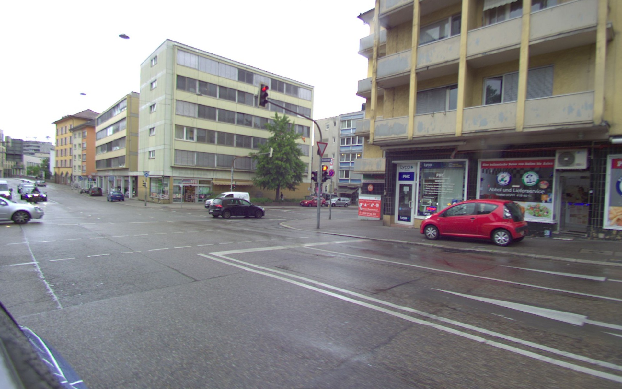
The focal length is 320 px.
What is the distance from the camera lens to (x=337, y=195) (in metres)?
57.6

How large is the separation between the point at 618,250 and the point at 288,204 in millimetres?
37732

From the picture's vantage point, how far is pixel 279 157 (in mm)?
41448

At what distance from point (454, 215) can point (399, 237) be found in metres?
2.23

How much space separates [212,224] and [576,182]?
1872 cm

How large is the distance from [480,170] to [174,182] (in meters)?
36.1

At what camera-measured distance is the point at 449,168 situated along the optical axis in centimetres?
1465

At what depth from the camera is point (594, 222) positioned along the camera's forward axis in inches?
525

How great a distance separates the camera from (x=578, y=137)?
36.2 ft

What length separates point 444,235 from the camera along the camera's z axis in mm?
11612

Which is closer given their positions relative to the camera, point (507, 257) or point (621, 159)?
point (507, 257)

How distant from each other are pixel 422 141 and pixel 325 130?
46655 millimetres

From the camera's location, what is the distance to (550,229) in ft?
39.0

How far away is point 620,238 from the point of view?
10.5 metres

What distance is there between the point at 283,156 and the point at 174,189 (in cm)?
1434

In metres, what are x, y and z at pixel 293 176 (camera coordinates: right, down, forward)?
(-1.67, -2.29, 44.50)

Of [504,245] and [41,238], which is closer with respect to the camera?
[504,245]

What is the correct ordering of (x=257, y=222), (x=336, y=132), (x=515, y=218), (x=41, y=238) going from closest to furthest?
(x=515, y=218) < (x=41, y=238) < (x=257, y=222) < (x=336, y=132)

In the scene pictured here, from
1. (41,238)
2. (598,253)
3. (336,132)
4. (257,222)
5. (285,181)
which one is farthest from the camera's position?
(336,132)

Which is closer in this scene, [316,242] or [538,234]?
[316,242]

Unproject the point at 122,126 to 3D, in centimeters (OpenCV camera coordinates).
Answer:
(-3140, -1107, 5539)

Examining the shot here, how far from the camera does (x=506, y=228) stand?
10298 millimetres

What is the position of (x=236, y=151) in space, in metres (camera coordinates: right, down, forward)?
(-9.78, -5.66, 45.27)
